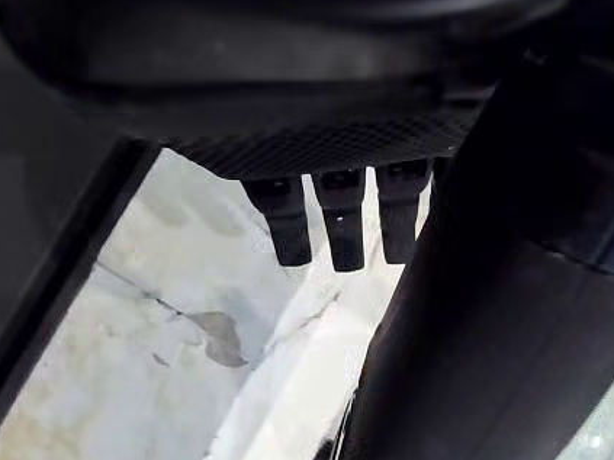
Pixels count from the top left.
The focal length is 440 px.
[request] Along the viewing direction, how far away is the spot at column 256, row 375? I need it in cm. Use a full sentence.
[reply] The picture puts the spot at column 256, row 375 at a depth of 30.3 centimetres.
[request] How far does the camera sit from the spot at column 196, row 437? I need it in cm. Use a full sentence.
[reply] The distance between the lens and the spot at column 196, row 437 is 29.0 centimetres.
[request] depth from camera for the spot at column 19, row 395
I need it in cm. Use a full sentence.
[reply] The picture puts the spot at column 19, row 395 at a depth of 34.4 centimetres.
[request] The spot at column 97, row 398 is how far from the camera? I need it in cm. Use a full sentence.
[reply] The camera depth at the spot at column 97, row 398 is 32.2 centimetres.
[request] What's the z-distance of the spot at column 109, row 230 from the camera? I need it in cm. Use a full sentence.
[reply] From the viewpoint of this photo, the spot at column 109, row 230 is 36.6 centimetres away.
[request] Estimate the camera's range to the spot at column 161, row 348. I need it in cm. Use a full sentence.
[reply] The spot at column 161, row 348 appears at a camera distance of 31.8 centimetres.
